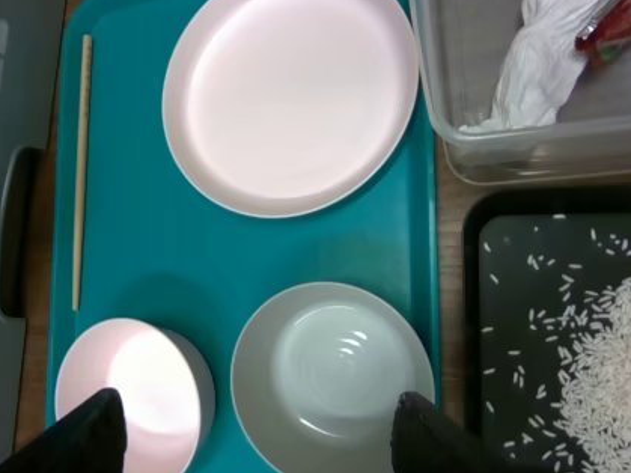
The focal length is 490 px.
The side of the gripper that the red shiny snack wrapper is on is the right.
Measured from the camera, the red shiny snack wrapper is 26.1cm away.
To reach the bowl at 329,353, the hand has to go right.
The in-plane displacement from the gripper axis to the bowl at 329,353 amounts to 4.7cm right and 13.2cm down.
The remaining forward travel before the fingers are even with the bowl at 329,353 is 19.0cm.
